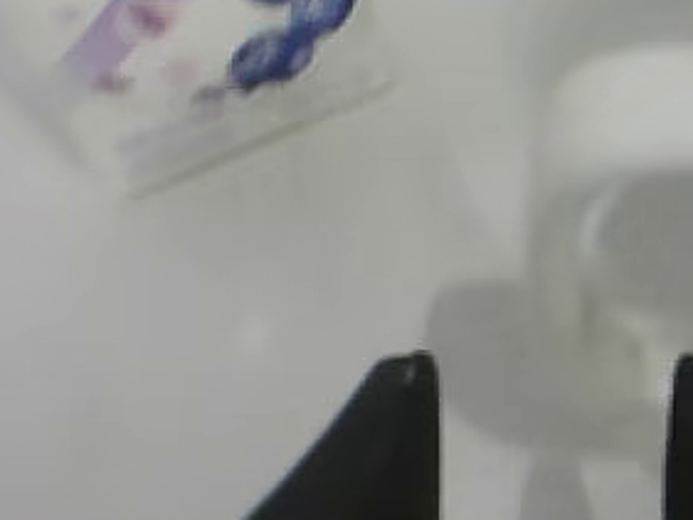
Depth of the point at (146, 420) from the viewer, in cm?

18.8 centimeters

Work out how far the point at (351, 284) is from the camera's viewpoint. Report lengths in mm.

194 millimeters

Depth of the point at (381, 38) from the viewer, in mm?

212 millimeters

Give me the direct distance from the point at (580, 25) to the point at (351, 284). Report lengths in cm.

6.8 centimeters

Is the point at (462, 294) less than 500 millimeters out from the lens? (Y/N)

Y

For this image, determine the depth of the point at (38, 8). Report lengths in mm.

183 millimeters

